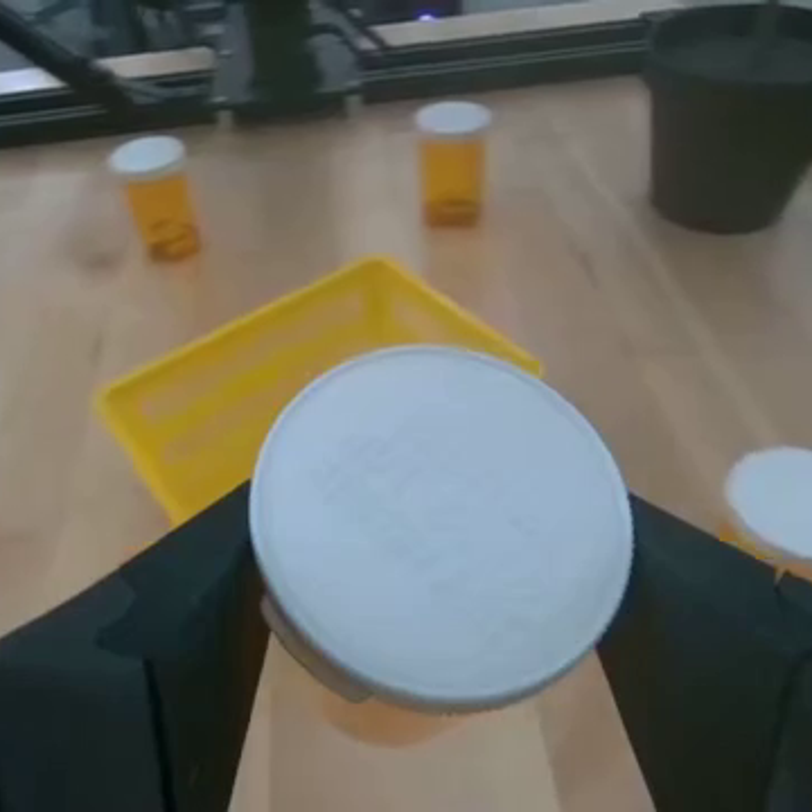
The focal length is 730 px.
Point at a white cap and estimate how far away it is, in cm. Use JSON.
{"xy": [440, 526], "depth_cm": 8.7}
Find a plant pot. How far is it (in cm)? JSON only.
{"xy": [747, 100], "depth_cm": 37.9}
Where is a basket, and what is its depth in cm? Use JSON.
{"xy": [190, 409], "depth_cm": 32.5}
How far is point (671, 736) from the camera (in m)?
0.079
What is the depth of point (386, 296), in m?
0.360
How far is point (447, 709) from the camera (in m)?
0.080
